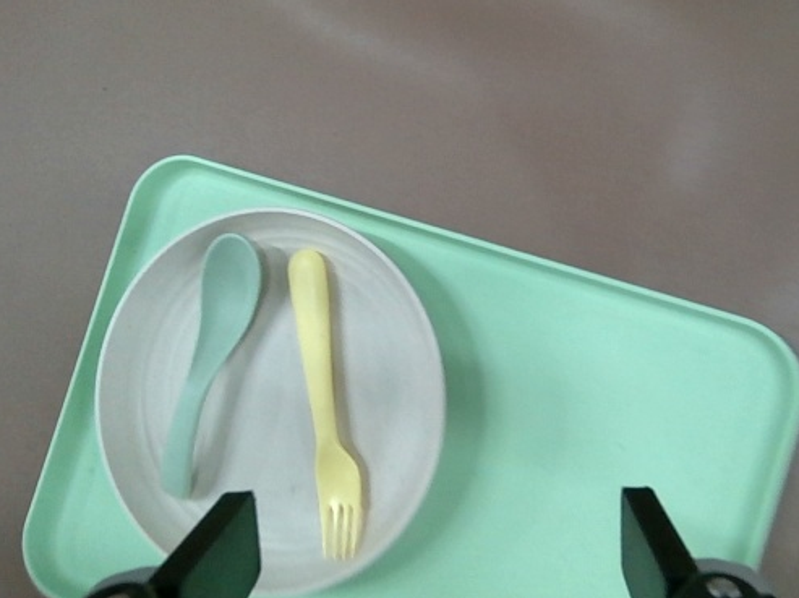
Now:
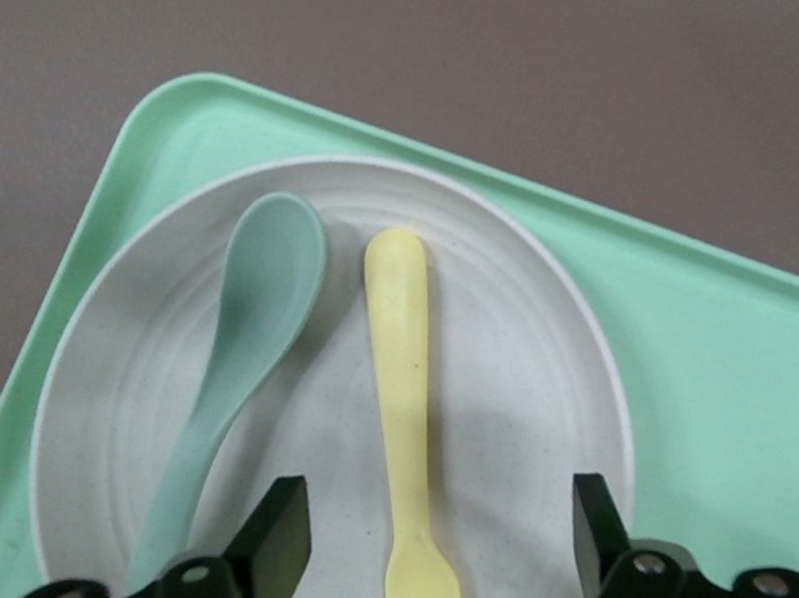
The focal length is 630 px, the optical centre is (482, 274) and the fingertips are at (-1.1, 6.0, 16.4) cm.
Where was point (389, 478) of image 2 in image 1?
[312, 408]
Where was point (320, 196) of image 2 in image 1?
[257, 232]
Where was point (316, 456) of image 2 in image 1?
[269, 398]
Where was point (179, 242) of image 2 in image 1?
[172, 269]
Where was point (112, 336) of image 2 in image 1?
[137, 332]
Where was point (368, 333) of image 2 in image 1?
[294, 317]
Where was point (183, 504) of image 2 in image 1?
[188, 433]
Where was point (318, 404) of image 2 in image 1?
[268, 364]
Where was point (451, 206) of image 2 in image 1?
[333, 234]
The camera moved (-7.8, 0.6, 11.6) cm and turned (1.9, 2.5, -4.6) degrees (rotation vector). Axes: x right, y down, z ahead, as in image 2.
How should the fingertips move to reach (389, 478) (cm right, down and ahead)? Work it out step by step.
Same point in image 1: (312, 408)
Lens distortion: small
With the camera's turn undone = (312, 408) rotated by (-1.9, -2.5, 4.6) degrees = (269, 416)
Disparity in x = 269 - 389 = -120 px
Pixels from centre = 269 - 482 = -213 px
Depth = (focal length * move right - pixels from centre * move ahead) / disparity = (630 * (-7.8) - (-213) * 11.6) / (-120) = (-4914 - (-2470.8)) / (-120) = -2443.2 / (-120) = 20.4 cm
Right of the camera = (x - centre x) * depth / focal length = (389 - 482) * 20.4 / 630 = -3.0 cm
Down from the camera = (y - centre y) * depth / focal length = (478 - 274) * 20.4 / 630 = 6.6 cm
From the fingertips = (right, down, depth) - fingertips = (-3.0, 6.6, 20.4) - (-1.1, 6.0, 16.4) = (-1.9, 0.6, 4.0) cm
If I closed now, would that point be between the fingertips? no
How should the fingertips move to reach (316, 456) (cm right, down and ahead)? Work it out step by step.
Same point in image 1: (269, 398)
Lens distortion: small
With the camera's turn undone = (269, 398) rotated by (-1.9, -2.5, 4.6) degrees = (226, 403)
Disparity in x = 226 - 316 = -90 px
Pixels from centre = 226 - 482 = -256 px
Depth = (focal length * move right - pixels from centre * move ahead) / disparity = (630 * (-7.8) - (-256) * 11.6) / (-90) = (-4914 - (-2969.6)) / (-90) = -1944.4 / (-90) = 21.6 cm
Right of the camera = (x - centre x) * depth / focal length = (316 - 482) * 21.6 / 630 = -5.7 cm
Down from the camera = (y - centre y) * depth / focal length = (456 - 274) * 21.6 / 630 = 6.2 cm
From the fingertips = (right, down, depth) - fingertips = (-5.7, 6.2, 21.6) - (-1.1, 6.0, 16.4) = (-4.6, 0.2, 5.2) cm
If I closed now, would that point be between the fingertips? no
